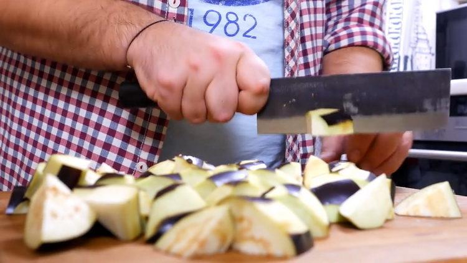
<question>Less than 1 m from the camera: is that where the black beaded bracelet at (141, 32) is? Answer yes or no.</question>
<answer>Yes.</answer>
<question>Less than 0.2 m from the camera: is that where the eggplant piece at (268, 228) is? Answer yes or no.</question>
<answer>No.</answer>
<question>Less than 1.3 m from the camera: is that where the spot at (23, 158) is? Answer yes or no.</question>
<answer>Yes.</answer>
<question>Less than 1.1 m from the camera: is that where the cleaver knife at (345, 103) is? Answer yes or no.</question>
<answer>Yes.</answer>
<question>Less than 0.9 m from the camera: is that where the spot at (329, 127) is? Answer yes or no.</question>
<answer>Yes.</answer>
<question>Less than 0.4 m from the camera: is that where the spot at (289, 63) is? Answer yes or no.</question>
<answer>No.</answer>
